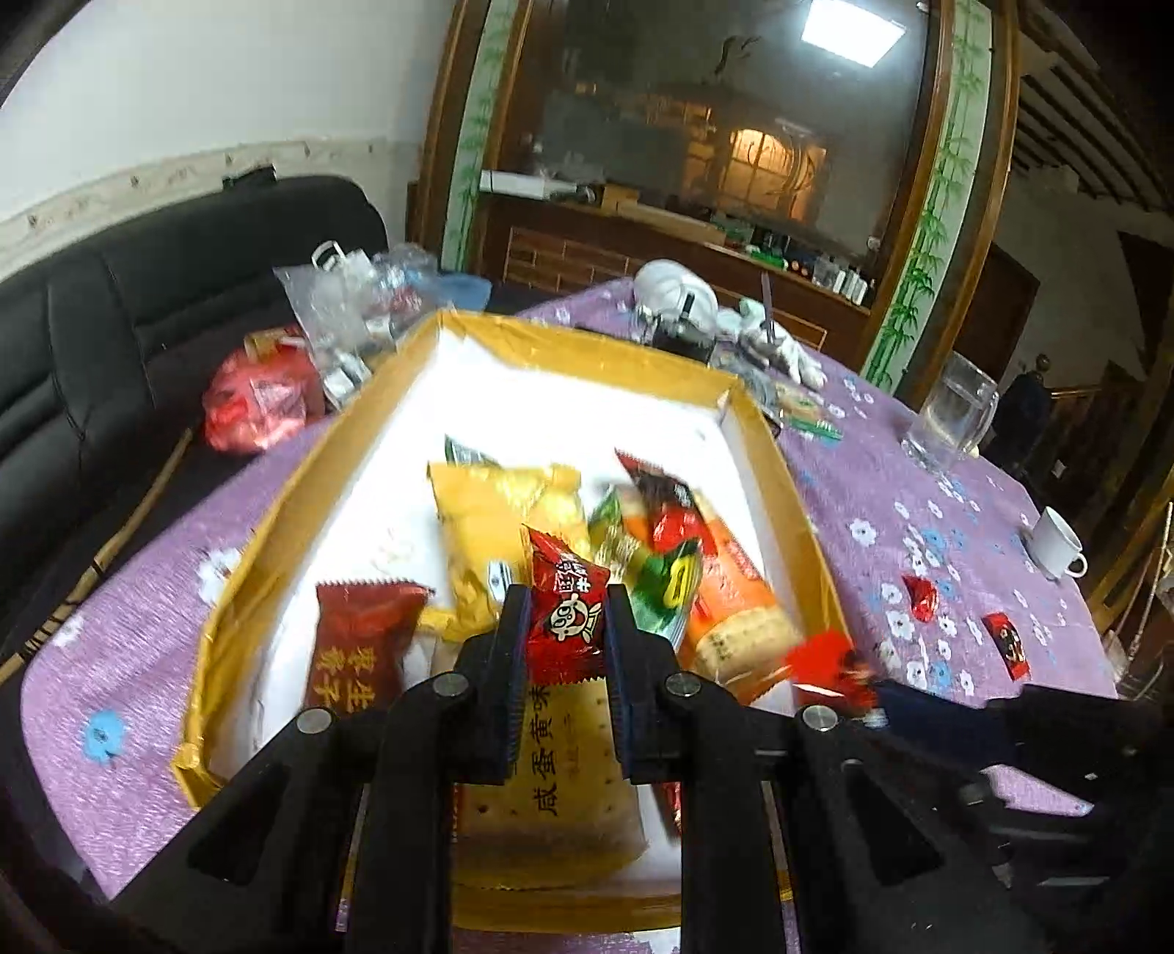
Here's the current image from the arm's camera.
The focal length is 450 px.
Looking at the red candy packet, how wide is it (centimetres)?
1.7 centimeters.
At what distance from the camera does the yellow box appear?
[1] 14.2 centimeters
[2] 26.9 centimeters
[2] 26.9 centimeters
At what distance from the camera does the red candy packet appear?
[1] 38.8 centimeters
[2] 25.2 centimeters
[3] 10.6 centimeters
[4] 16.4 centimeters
[3] 10.6 centimeters
